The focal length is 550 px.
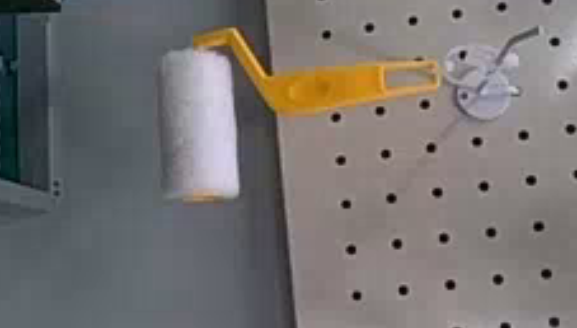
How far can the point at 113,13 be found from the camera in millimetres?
446

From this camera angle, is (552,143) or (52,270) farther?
(52,270)

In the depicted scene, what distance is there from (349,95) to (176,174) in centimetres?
9.8

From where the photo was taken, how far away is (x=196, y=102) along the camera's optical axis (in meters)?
0.296

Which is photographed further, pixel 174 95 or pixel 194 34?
pixel 194 34

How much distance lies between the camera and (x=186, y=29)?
1.410ft

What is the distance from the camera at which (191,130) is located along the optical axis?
29.2cm

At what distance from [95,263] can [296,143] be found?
17.4 centimetres

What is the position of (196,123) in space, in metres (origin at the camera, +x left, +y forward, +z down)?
(0.047, 0.293, -0.021)

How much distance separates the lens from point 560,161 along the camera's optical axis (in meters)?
0.330

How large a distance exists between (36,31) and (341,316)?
23.9 centimetres

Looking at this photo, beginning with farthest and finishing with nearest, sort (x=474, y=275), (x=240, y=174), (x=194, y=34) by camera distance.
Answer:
1. (x=194, y=34)
2. (x=240, y=174)
3. (x=474, y=275)

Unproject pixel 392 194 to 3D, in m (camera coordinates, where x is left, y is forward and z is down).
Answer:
(-0.066, 0.346, 0.020)

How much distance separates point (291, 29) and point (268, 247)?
151mm

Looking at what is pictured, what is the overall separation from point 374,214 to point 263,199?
8.6 centimetres

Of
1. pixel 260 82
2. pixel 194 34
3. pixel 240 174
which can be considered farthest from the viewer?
pixel 194 34

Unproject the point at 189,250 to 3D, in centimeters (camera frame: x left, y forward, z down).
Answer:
(7.0, 39.5, 6.2)

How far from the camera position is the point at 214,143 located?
0.967 feet

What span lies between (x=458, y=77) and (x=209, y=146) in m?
0.169

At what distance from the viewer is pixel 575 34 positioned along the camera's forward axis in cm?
34.5

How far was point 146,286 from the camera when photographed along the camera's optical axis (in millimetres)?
395

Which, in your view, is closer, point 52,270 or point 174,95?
point 174,95

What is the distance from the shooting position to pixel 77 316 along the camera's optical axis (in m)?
0.401
